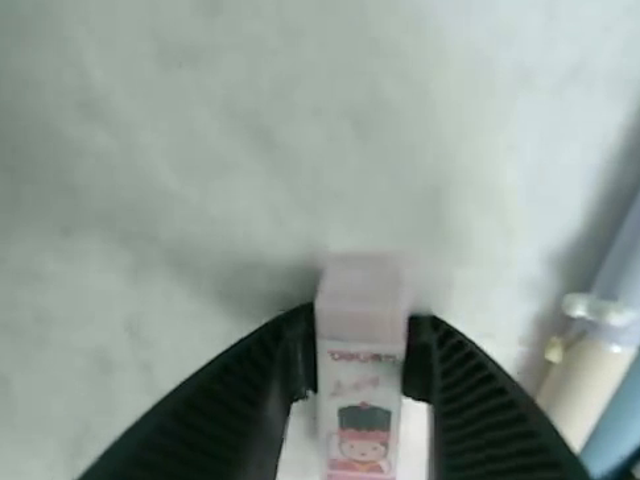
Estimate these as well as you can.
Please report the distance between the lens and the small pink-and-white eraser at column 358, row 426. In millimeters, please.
141
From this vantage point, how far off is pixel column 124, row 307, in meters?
0.167
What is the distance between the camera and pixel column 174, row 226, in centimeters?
15.2
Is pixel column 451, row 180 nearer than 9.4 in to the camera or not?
Yes.
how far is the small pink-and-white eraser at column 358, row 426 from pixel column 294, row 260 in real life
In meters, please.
0.044
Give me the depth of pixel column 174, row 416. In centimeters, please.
10.2
